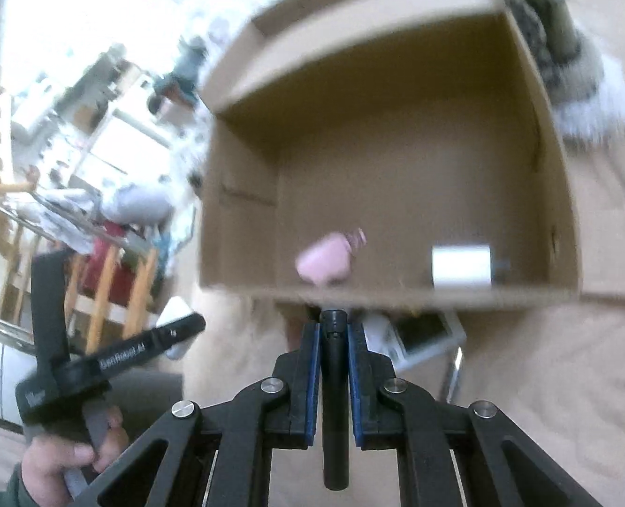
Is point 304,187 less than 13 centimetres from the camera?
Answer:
no
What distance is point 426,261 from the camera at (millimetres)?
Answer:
Close to 220 millimetres.
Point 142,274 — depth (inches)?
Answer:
Estimated at 54.8 inches.
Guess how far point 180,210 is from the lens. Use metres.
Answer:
1.754 metres from the camera.
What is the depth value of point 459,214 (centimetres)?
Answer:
Depth: 20.8 centimetres.
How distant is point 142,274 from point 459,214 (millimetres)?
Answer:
Close to 1595 millimetres.
